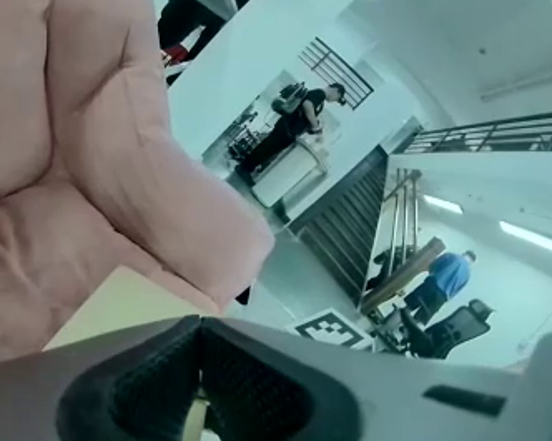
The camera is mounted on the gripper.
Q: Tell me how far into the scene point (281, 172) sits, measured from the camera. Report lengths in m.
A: 2.76 m
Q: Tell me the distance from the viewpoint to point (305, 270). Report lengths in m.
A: 2.83 m
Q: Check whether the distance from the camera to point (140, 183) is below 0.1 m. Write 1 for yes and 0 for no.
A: 0
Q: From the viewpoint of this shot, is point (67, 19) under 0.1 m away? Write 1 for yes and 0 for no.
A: 0
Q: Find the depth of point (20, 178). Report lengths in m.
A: 0.21 m
